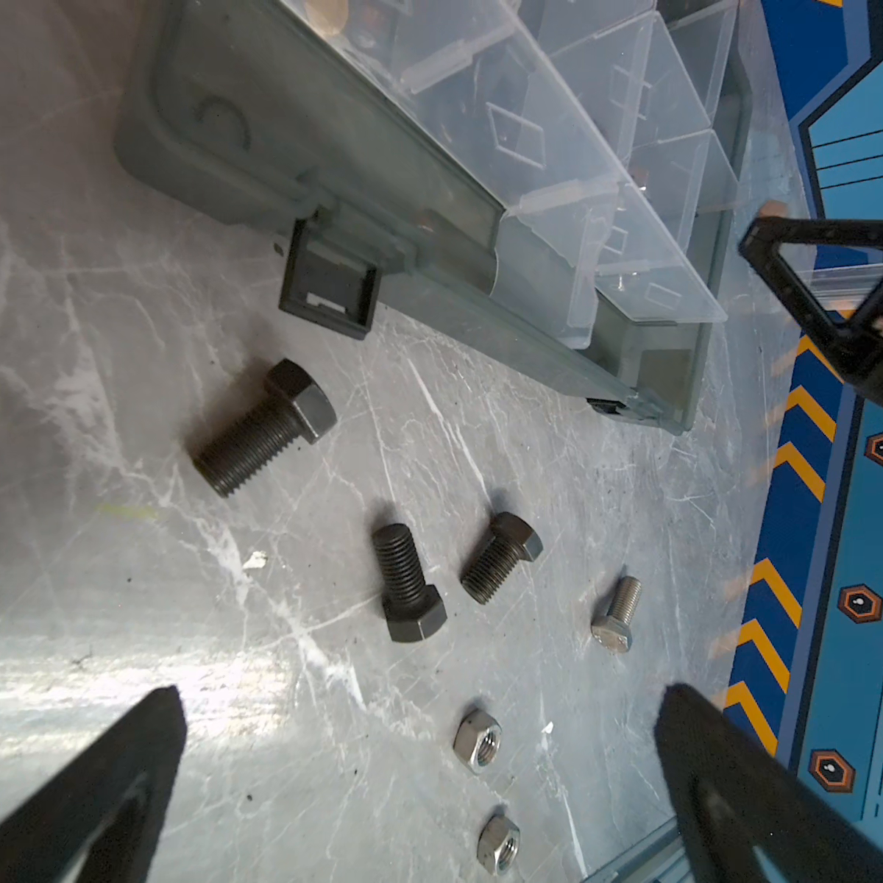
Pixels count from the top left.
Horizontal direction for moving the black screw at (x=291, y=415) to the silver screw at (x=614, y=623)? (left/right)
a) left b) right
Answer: b) right
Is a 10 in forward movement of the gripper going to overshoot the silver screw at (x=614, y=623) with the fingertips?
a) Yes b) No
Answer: a) Yes
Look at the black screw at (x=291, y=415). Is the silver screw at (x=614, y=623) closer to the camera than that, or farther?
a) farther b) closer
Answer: a) farther
